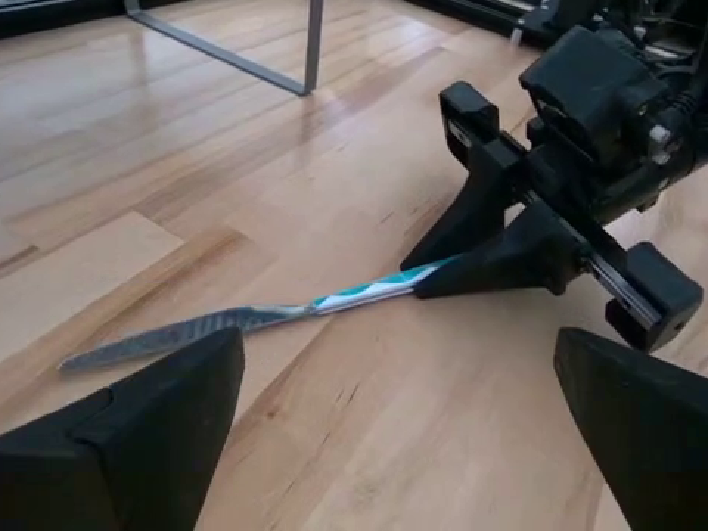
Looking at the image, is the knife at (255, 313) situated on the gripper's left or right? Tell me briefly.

Left, that's it.

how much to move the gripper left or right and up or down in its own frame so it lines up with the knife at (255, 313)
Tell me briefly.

It's 0.062 m to the left and 0.045 m down.

